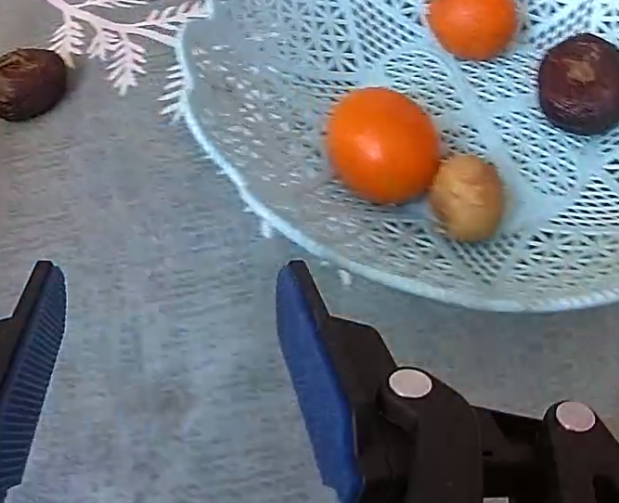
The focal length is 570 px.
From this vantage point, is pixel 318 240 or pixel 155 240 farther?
pixel 155 240

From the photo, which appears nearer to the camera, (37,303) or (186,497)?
(37,303)

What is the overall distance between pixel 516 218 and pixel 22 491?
0.592 ft

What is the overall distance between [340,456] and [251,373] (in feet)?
0.315

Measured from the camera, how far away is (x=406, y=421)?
8.0 cm

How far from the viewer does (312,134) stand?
21.2 cm

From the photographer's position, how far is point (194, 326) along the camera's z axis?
17.9cm

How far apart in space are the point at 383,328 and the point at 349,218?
37 millimetres

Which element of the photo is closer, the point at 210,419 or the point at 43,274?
the point at 43,274

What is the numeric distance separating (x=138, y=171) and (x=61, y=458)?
0.113 metres

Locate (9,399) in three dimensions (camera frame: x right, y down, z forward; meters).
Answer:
(-0.043, 0.024, 0.075)

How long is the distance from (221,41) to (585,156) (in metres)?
0.148

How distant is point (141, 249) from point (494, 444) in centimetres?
14.6

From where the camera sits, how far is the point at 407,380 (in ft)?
0.281

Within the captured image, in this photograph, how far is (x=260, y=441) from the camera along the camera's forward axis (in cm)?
15.9

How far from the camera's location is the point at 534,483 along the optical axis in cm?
7.7

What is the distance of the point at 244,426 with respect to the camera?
6.37 inches

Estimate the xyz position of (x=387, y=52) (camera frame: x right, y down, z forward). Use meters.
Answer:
(0.037, -0.086, 0.242)

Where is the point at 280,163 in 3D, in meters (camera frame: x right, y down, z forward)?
(-0.010, -0.029, 0.189)

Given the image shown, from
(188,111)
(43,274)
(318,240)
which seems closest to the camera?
(43,274)

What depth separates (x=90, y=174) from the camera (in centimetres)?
21.2

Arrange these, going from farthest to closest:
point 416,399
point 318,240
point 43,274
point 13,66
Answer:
1. point 13,66
2. point 318,240
3. point 43,274
4. point 416,399

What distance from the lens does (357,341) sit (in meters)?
0.096
